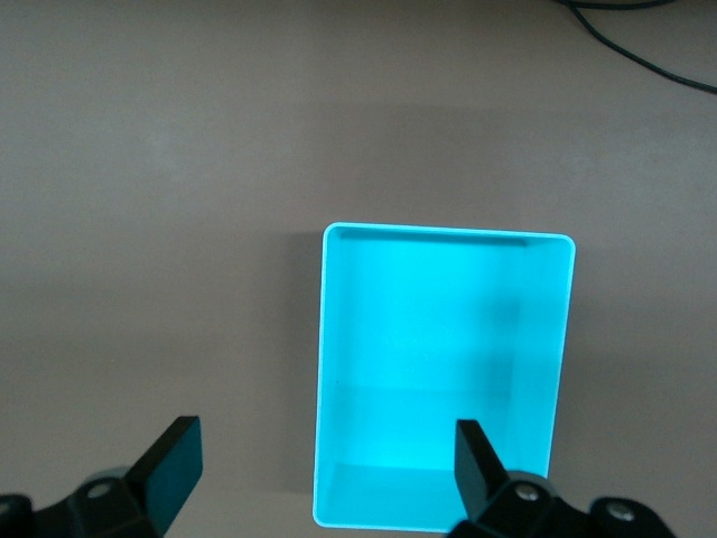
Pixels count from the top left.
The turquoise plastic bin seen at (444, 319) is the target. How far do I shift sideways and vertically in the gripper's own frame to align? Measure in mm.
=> 114 right, 41 down
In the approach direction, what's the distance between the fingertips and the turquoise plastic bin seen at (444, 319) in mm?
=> 354
